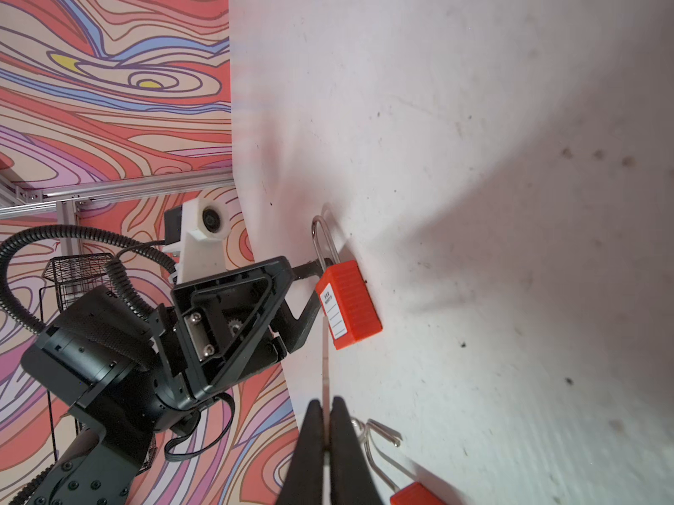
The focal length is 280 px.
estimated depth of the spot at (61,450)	20.0 in
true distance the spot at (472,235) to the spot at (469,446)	3.5 in
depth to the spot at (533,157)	3.0 in
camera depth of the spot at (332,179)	7.5 in
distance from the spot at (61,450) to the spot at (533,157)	31.9 in
